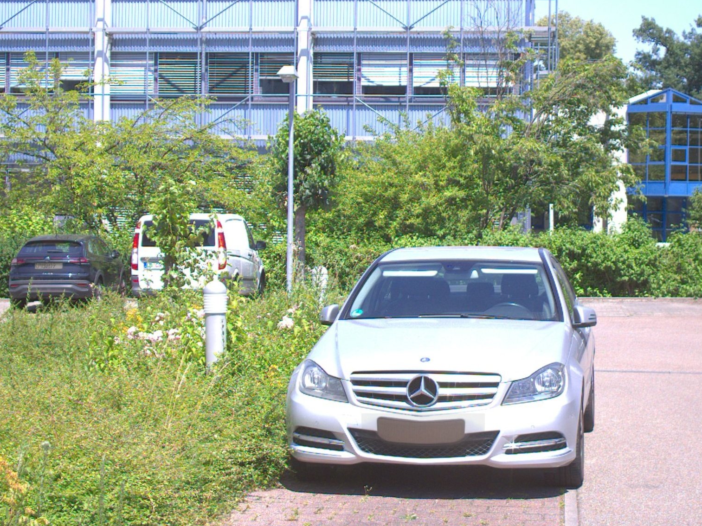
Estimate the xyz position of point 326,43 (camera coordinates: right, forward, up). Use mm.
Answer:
(-694, 45513, 6252)

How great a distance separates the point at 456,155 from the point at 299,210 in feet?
16.2

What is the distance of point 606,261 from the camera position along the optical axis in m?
33.5

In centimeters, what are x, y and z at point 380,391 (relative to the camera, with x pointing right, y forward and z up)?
(17, 908, -73)

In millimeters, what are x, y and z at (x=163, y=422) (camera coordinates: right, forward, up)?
(-1064, 9050, -902)

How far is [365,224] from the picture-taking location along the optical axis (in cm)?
3597

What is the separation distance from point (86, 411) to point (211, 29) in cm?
3728

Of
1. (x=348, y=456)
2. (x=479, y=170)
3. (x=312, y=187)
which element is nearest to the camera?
(x=348, y=456)

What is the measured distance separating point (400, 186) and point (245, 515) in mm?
27092

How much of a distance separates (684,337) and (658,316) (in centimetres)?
415

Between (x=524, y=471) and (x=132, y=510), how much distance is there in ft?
8.83

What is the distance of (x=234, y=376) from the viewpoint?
10800mm

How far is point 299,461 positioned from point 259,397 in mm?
556

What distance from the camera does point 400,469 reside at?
30.5 feet

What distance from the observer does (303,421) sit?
931 centimetres

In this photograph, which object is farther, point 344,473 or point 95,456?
point 344,473

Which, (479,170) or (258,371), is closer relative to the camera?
(258,371)

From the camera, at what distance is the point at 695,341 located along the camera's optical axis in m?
23.0

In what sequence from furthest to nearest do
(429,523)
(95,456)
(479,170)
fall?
(479,170) → (429,523) → (95,456)

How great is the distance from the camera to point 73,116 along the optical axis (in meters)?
38.3

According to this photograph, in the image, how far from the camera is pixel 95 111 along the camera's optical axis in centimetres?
3776

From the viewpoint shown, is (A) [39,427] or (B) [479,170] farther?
(B) [479,170]

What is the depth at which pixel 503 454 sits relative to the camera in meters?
8.96
